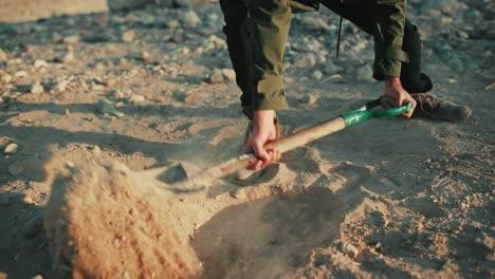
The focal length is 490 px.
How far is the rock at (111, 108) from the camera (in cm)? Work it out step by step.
Edge pixels: (95, 107), (123, 112)
True size ≈ 21.8 cm
Size in pixels = √((123 - 95)² + (112 - 107)²) = 28 px
Distance from the camera = focal length × true size / size in pixels = 490 × 21.8 / 28 = 381.5 cm
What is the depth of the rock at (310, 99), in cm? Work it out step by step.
Edge pixels: (301, 99), (318, 99)
True size ≈ 13.3 cm
Size in pixels = 318 - 301 = 17 px
Distance from the camera = focal length × true size / size in pixels = 490 × 13.3 / 17 = 383.4 cm
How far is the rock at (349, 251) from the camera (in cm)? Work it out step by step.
Edge pixels: (341, 244), (358, 254)
True size ≈ 7.8 cm
Size in pixels = √((358 - 341)² + (254 - 244)²) = 20 px
Distance from the camera = focal length × true size / size in pixels = 490 × 7.8 / 20 = 191.1 cm
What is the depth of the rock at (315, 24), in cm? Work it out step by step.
Edge pixels: (301, 23), (327, 23)
True size ≈ 29.0 cm
Size in pixels = 327 - 301 = 26 px
Distance from the camera = focal length × true size / size in pixels = 490 × 29.0 / 26 = 546.5 cm
